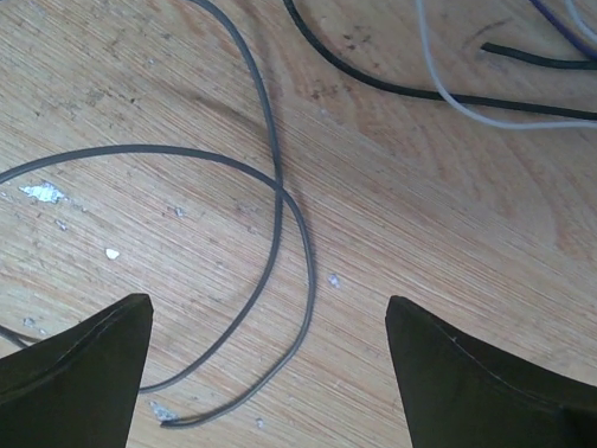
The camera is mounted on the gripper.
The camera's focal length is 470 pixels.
Along the viewing direction, how far away is pixel (385, 366)? Tell me briefly. Approximately 206mm.
Can you tell how far pixel (451, 151) is from the camera? Tell me briefly. Depth: 173mm.
What distance is pixel (242, 300) from the camera at? Answer in a sentence. I'd estimate 195mm.
How much is the distance from pixel (52, 343) to pixel (594, 119)? Tell me briefly. Estimated: 180mm.
Answer this for the image: pixel (549, 269) closer to the camera than pixel (52, 343)? No
Which is closest to the camera between pixel (425, 379) and pixel (594, 119)? Answer in a sentence. Pixel (425, 379) is closer to the camera.
Let me check the distance from pixel (242, 300) to pixel (425, 379). Answer in a sentence. They're about 99mm apart.
I'm wondering how far pixel (451, 151) is from pixel (385, 366). Tell me briefly. approx 97mm
